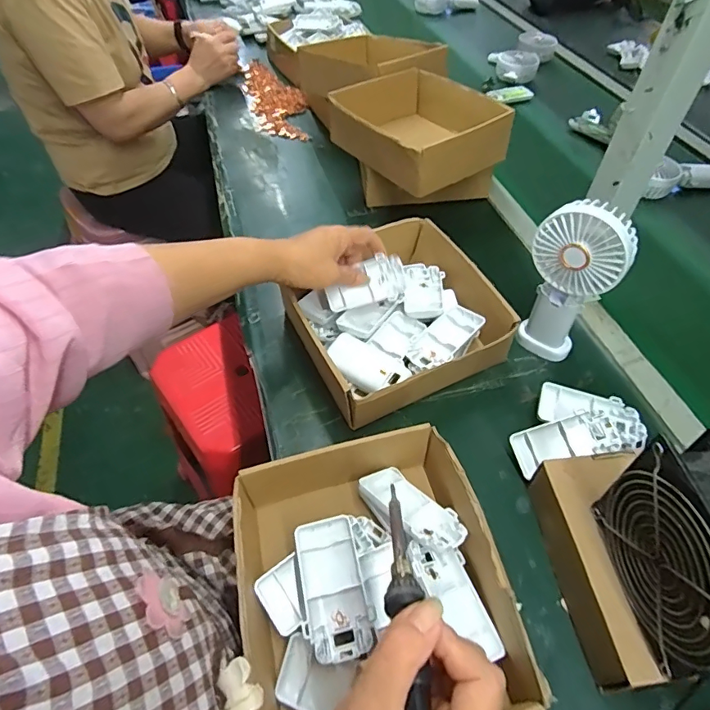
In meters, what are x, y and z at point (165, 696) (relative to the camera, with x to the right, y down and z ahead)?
(-0.092, 0.166, 0.236)

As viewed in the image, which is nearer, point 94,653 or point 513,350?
point 94,653

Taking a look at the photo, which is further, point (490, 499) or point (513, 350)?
point (513, 350)

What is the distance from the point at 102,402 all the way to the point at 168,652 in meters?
1.349

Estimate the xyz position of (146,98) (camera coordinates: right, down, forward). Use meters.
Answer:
(-0.408, -0.502, 0.919)

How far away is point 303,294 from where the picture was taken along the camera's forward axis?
555mm

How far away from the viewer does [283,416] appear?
505 millimetres

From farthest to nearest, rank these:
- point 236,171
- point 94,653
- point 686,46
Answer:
point 236,171 > point 686,46 > point 94,653

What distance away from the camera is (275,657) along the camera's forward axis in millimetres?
364

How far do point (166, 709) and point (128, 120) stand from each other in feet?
3.244

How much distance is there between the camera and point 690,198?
2.521ft

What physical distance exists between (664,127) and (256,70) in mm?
900

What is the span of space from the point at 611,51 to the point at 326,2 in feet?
2.360

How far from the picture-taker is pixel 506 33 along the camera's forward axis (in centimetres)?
135.6

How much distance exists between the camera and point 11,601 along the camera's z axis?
0.201 m

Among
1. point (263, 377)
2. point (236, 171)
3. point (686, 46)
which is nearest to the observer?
point (686, 46)

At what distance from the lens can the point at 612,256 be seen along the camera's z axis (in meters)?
0.419

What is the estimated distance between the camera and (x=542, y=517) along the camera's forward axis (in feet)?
1.379

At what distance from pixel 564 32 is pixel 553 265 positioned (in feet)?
3.914

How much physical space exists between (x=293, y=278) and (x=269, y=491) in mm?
206

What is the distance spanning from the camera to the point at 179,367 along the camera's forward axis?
88.7 cm

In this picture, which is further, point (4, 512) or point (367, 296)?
point (367, 296)

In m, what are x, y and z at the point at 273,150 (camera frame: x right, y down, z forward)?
(-0.146, -0.369, 0.843)
